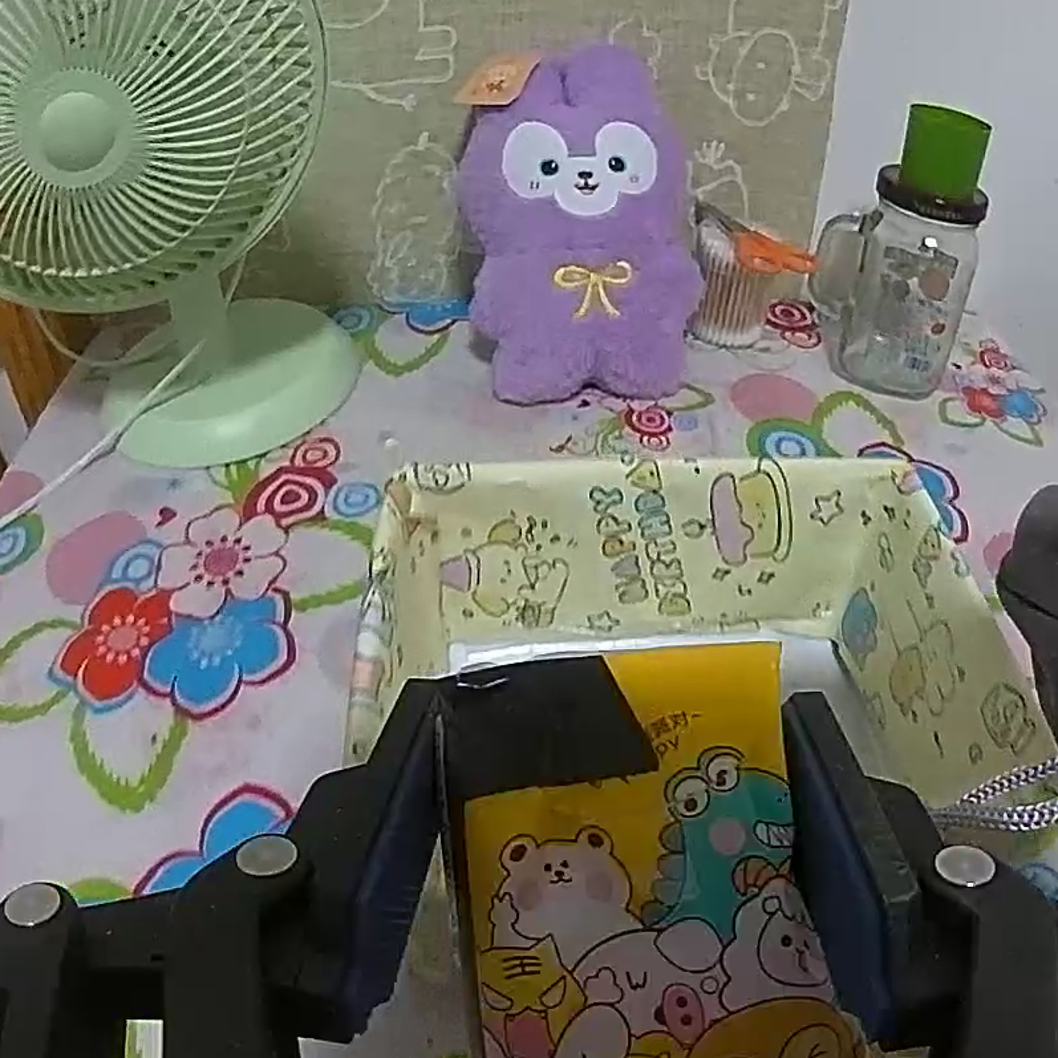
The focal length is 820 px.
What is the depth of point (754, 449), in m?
0.46
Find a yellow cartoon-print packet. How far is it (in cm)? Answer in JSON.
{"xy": [668, 1041], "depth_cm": 8.0}
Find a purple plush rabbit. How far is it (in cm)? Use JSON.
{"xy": [572, 185], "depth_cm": 44.1}
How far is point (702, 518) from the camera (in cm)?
29.9
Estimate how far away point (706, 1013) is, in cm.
8.2
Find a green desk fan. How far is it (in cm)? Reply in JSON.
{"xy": [108, 59], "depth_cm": 24.5}
